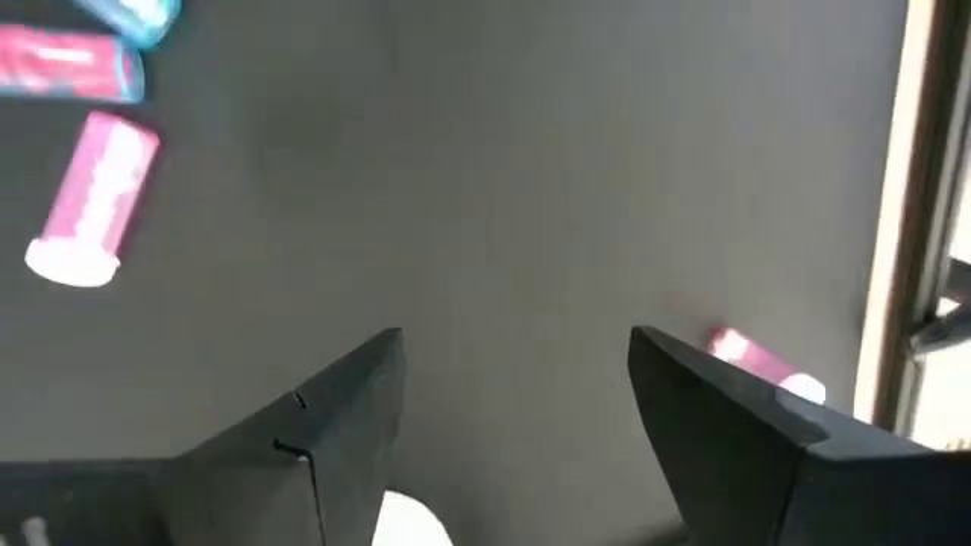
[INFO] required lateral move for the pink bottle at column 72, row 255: left
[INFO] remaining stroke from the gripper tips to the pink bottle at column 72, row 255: 8.7 cm
